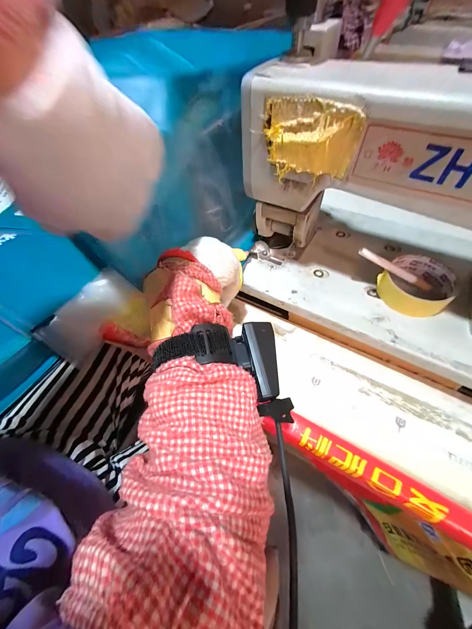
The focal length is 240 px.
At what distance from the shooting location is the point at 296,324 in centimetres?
36.5

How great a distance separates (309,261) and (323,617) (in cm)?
121.2

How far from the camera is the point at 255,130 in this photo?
0.246m

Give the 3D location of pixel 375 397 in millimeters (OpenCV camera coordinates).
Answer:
(172, 103, 299)

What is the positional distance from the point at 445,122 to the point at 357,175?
65mm

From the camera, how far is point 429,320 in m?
0.292

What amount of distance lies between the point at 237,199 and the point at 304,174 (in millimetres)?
198

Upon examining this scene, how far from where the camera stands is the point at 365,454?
26.1 cm

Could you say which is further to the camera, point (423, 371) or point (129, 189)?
point (423, 371)

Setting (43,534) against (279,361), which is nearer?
(43,534)

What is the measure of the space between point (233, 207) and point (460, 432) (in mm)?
435

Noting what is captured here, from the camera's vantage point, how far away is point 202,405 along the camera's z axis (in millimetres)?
156

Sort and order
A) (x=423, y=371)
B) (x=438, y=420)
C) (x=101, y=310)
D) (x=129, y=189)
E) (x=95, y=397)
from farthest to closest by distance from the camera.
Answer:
(x=95, y=397)
(x=101, y=310)
(x=423, y=371)
(x=438, y=420)
(x=129, y=189)

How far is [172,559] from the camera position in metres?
0.107

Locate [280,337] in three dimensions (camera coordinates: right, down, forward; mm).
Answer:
(64, 33, 351)

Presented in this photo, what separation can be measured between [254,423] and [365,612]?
1.200 meters

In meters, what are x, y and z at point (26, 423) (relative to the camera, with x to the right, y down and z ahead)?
(-0.322, 0.167, 0.371)

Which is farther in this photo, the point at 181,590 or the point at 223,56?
the point at 223,56

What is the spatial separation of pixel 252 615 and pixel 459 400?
32.1cm

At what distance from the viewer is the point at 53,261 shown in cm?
40.5

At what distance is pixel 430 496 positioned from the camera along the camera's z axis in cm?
23.8

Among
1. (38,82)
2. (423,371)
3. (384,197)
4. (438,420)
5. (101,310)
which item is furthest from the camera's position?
(101,310)

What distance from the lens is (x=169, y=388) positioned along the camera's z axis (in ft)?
0.531
